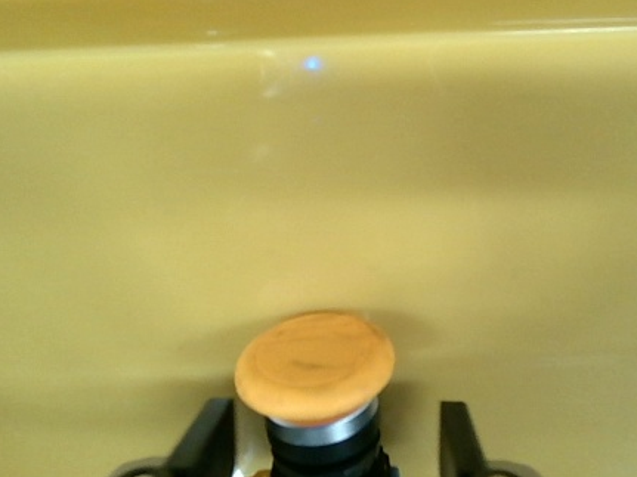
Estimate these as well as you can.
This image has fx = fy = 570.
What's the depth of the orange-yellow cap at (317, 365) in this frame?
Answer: ~14 cm
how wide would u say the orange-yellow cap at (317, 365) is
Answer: ~4 cm
